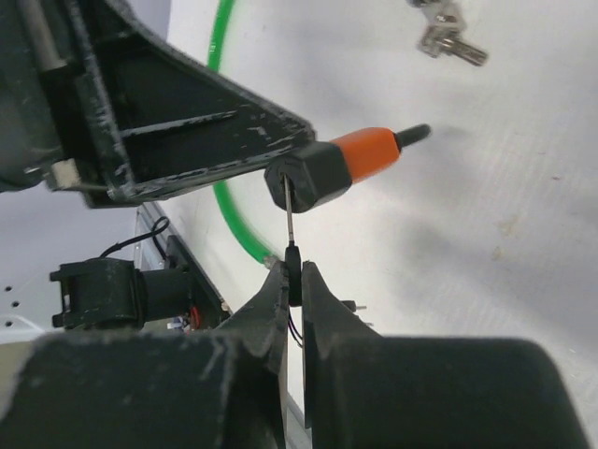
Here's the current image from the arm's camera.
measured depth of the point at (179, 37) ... 50 cm
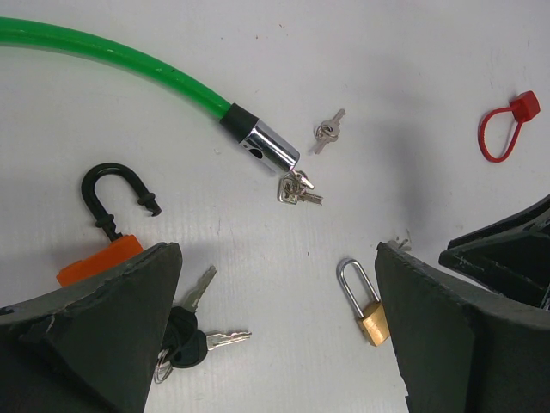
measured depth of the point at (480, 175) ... 40 cm
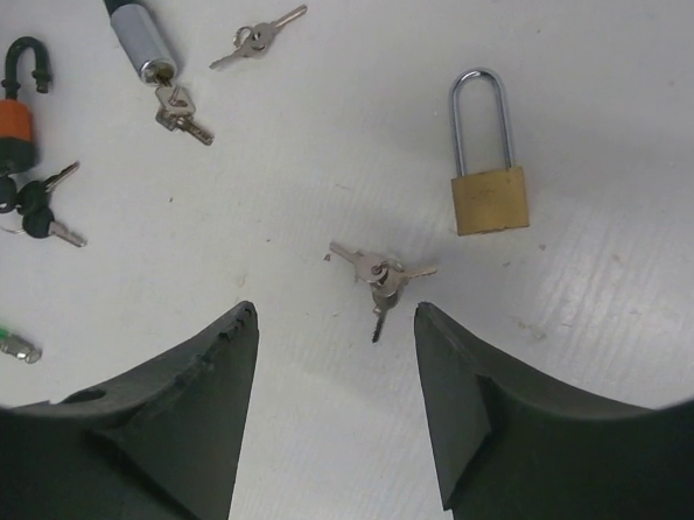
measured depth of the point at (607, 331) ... 19 cm
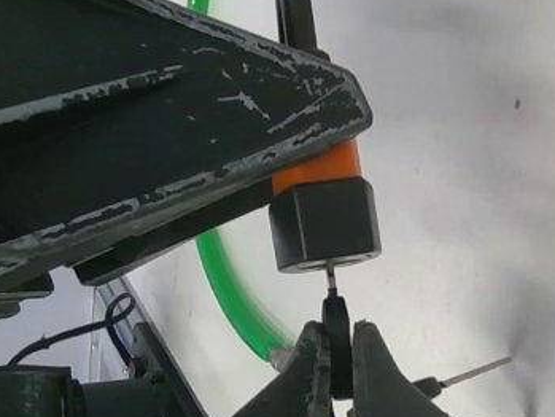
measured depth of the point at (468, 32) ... 20 cm
